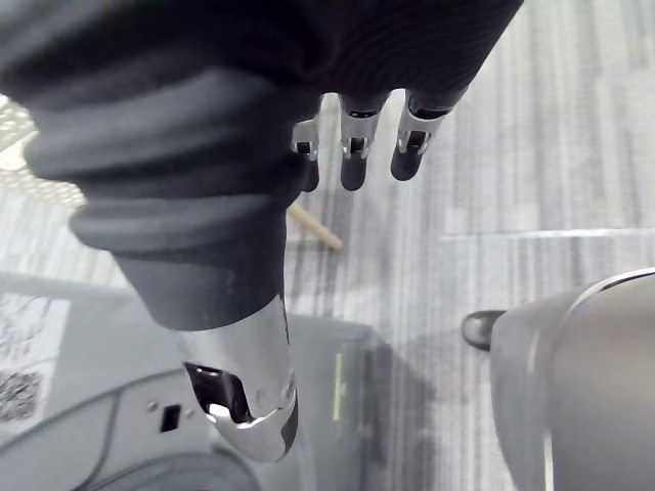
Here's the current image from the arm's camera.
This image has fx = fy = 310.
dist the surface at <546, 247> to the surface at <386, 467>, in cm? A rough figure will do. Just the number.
46
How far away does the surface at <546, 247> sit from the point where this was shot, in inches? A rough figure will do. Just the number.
20
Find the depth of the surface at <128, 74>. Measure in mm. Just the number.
42
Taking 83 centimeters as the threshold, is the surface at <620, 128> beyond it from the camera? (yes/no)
no
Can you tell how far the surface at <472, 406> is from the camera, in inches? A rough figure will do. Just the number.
20
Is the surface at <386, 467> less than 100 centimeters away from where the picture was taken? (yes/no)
yes
